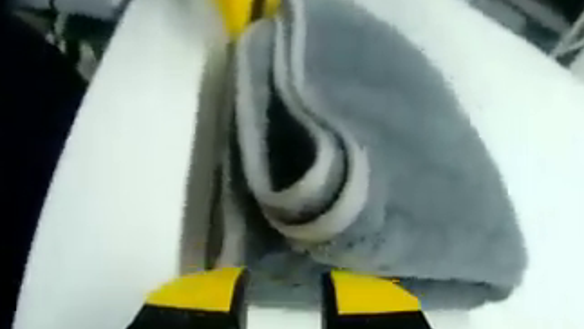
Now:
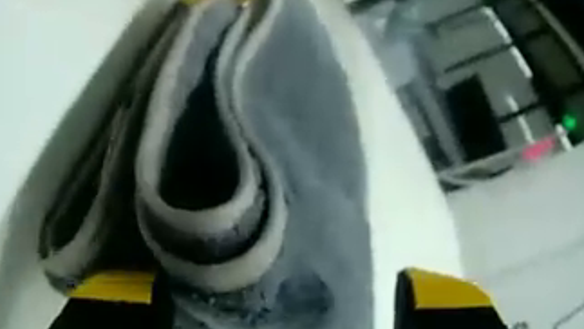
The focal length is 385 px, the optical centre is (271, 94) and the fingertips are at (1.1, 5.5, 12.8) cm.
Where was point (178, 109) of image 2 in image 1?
[262, 125]
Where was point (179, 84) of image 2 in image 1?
[255, 106]
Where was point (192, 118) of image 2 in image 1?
[275, 125]
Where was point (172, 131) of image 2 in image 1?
[265, 141]
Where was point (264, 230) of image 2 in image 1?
[349, 177]
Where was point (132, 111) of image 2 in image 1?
[229, 143]
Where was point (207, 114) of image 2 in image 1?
[284, 117]
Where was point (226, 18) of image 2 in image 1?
[267, 39]
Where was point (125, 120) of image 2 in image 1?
[233, 151]
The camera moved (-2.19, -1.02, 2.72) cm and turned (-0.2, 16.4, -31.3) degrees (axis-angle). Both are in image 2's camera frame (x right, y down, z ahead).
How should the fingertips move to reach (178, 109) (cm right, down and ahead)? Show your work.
In image 1: (262, 125)
Lens distortion: too large to triangulate
Depth ≈ 14.5 cm
Right of the camera = (x - centre x) * depth / focal length = (178 - 271) * 14.5 / 385 = -3.5 cm
Down from the camera = (y - centre y) * depth / focal length = (109 - 94) * 14.5 / 385 = 0.6 cm
From the fingertips = (right, down, depth) - fingertips = (-3.5, 0.6, 14.5) - (1.1, 5.5, 12.8) = (-4.6, -4.9, 1.7) cm
Would closing now pinch that exact spot? no
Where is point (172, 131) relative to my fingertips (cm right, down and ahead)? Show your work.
In image 1: (265, 141)
Lens distortion: too large to triangulate
Depth ≈ 13.6 cm
Right of the camera = (x - centre x) * depth / focal length = (172 - 271) * 13.6 / 385 = -3.5 cm
Down from the camera = (y - centre y) * depth / focal length = (131 - 94) * 13.6 / 385 = 1.3 cm
From the fingertips = (right, down, depth) - fingertips = (-3.5, 1.3, 13.6) - (1.1, 5.5, 12.8) = (-4.6, -4.2, 0.8) cm
Would closing now pinch that exact spot? no
